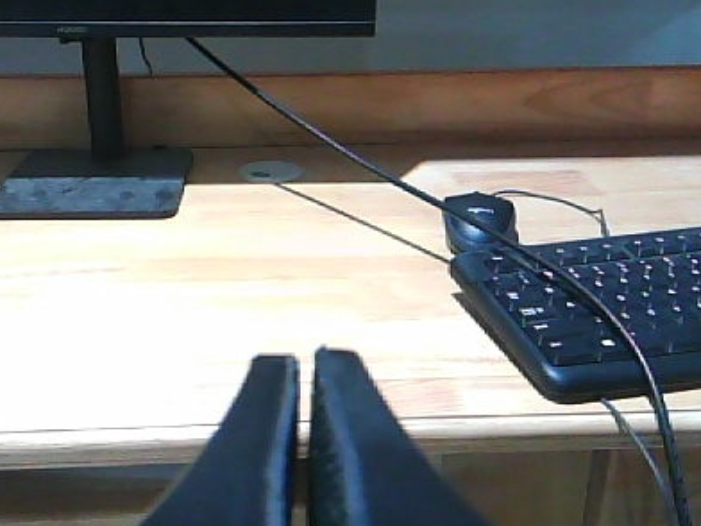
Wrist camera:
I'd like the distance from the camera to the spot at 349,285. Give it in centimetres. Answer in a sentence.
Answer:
The camera sees the spot at 349,285 at a depth of 68.1 centimetres.
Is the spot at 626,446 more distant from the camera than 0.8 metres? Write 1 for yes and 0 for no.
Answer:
0
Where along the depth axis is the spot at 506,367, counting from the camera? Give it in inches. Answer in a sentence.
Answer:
From where the picture was taken, the spot at 506,367 is about 22.9 inches away.
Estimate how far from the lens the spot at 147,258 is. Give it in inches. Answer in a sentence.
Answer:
The range from the camera to the spot at 147,258 is 28.1 inches.
